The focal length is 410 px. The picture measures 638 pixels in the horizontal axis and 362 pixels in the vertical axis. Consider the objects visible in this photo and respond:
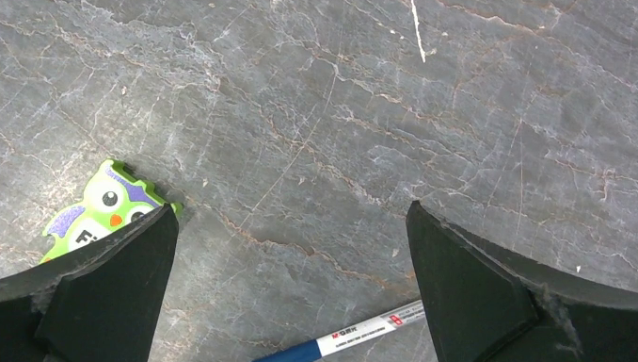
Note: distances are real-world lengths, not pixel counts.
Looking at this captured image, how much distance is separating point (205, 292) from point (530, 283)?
0.634 feet

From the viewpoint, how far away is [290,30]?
25.0cm

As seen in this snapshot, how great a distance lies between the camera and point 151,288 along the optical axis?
0.12 meters

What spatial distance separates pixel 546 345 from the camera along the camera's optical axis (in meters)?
0.07

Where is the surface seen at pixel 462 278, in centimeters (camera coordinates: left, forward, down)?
(-3.6, 10.5, 2.4)

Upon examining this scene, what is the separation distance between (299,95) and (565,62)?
18.0 centimetres

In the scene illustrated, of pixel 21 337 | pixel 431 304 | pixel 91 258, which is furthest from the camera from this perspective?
pixel 431 304

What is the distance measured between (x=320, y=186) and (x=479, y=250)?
0.15 metres

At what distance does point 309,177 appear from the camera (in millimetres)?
248

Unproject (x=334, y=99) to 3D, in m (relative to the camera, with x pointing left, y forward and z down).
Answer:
(-0.009, 0.252, -0.051)

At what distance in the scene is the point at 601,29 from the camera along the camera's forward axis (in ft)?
0.93

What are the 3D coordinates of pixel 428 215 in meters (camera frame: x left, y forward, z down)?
(-0.035, 0.134, 0.011)

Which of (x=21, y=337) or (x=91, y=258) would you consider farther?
(x=91, y=258)

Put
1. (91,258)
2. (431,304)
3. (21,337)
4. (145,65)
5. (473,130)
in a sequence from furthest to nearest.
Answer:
(473,130) > (145,65) > (431,304) > (91,258) > (21,337)

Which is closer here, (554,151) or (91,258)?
(91,258)

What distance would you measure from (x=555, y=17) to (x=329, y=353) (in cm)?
26.4

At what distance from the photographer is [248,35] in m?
0.25

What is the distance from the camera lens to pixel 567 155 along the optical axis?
27.4 centimetres

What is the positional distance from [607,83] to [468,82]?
0.10 meters

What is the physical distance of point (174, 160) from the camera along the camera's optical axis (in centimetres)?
23.6

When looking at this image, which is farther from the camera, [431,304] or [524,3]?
[524,3]

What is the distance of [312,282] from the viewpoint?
246 millimetres
